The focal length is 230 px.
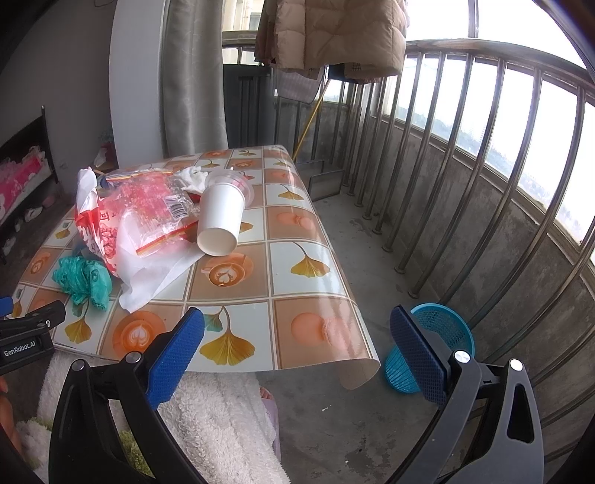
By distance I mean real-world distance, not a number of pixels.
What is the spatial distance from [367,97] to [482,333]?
1.51m

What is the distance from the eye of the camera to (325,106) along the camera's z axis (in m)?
1.54

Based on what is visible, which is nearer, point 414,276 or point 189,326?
point 189,326

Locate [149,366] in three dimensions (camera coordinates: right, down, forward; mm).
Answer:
(-51, 42, 58)

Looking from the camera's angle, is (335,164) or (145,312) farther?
(335,164)

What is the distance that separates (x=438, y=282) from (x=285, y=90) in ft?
4.63

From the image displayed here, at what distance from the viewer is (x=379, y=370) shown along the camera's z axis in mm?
633

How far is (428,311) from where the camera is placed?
1.930ft

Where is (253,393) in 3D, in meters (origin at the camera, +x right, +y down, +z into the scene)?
(-0.054, 0.186, 0.238)

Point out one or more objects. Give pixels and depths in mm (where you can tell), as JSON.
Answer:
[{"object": "red-and-white packet", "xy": [93, 227]}, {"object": "crumpled green plastic bag", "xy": [84, 279]}, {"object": "metal railing", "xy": [483, 168], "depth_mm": 563}, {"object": "tipped white paper cup", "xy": [221, 220], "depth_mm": 263}, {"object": "clear red-printed wrapper", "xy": [149, 205]}, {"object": "blue mesh basket", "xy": [457, 330]}]

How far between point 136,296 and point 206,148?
3.042 feet

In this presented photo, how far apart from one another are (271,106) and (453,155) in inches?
33.67

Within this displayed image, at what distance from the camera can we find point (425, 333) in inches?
2.98

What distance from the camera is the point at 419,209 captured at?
3.097 ft

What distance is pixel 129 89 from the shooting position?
26.32 inches

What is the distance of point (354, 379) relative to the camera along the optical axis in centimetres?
22.4

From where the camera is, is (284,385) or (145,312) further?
(284,385)

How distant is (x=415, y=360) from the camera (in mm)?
74
